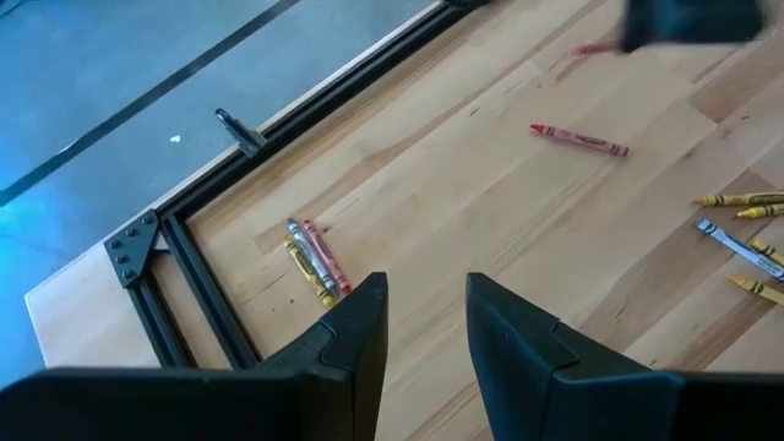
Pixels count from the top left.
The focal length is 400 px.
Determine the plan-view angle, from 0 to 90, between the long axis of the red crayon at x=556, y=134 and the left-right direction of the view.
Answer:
23 degrees.
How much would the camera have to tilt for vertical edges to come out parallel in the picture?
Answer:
67 degrees.
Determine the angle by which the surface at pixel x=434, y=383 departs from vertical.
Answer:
90 degrees.
